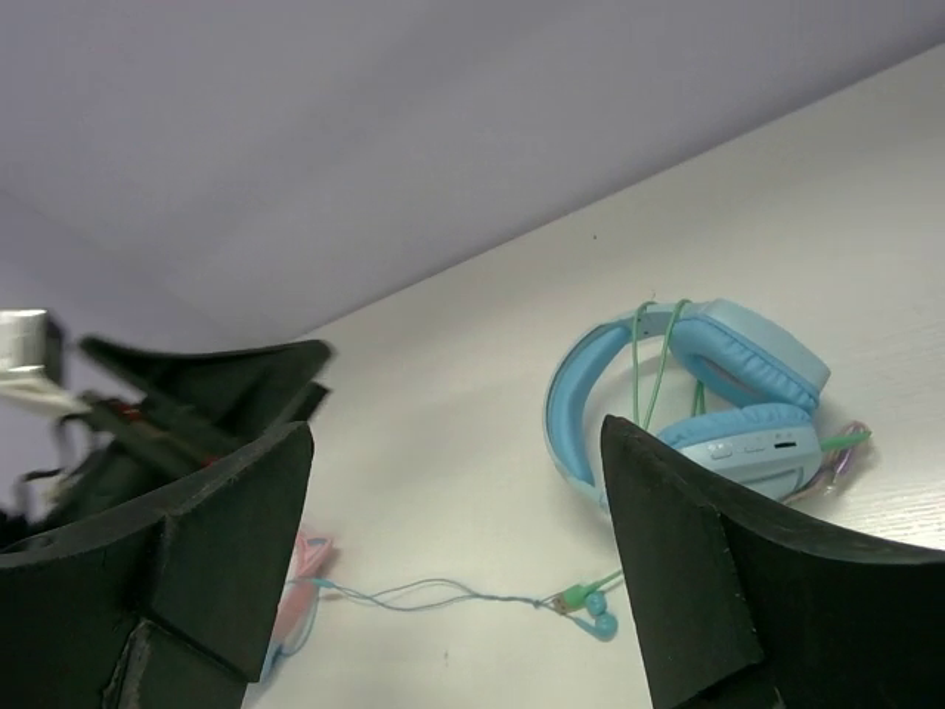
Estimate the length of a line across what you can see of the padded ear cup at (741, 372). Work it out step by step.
True size ≈ 10.9 cm
Edge pixels: (673, 331), (807, 411)
Size in pixels = √((807 − 673)² + (411 − 331)²) = 156 px
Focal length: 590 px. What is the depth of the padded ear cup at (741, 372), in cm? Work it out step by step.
Depth = focal length × true size ÷ size in pixels = 590 × 10.9 ÷ 156 = 41.2 cm
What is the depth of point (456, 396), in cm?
68.2
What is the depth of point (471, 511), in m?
0.58
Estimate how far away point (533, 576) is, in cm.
50.2
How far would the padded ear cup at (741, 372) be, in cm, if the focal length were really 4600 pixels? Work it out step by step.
Depth = focal length × true size ÷ size in pixels = 4600 × 10.9 ÷ 156 = 321.4 cm
